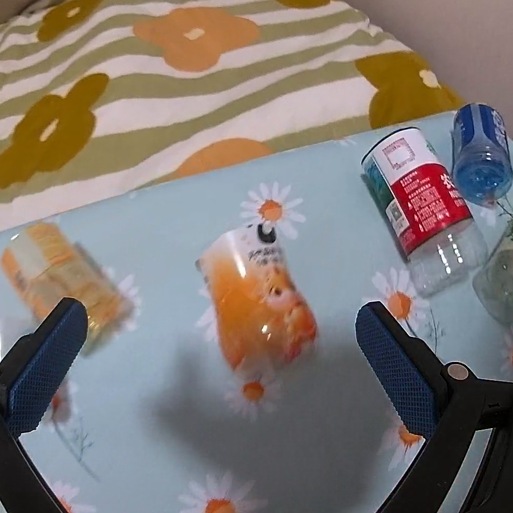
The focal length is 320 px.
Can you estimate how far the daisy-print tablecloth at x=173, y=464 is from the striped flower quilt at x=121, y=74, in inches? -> roughly 24.9 inches
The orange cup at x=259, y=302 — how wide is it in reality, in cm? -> Around 5.0 centimetres, I'd say.
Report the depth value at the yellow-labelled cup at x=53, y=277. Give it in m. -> About 0.184 metres.
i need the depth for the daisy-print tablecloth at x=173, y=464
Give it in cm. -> It's about 17.2 centimetres away.
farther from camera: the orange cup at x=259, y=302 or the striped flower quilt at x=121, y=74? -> The striped flower quilt is more distant.
